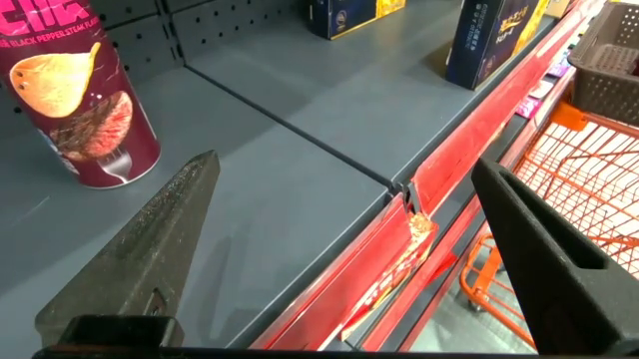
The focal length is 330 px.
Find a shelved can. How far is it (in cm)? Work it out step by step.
Position in the image: (86, 100)
Edges: (26, 115), (120, 59)
Span in the image = √((120 − 26)² + (115 − 59)²) = 109 px
True span ≈ 6.7 cm
Distance = focal length × true span ÷ span in the image = 330 × 6.7 ÷ 109 = 20.3 cm
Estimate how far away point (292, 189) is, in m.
0.243
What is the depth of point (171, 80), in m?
0.348
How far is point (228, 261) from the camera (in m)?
0.204
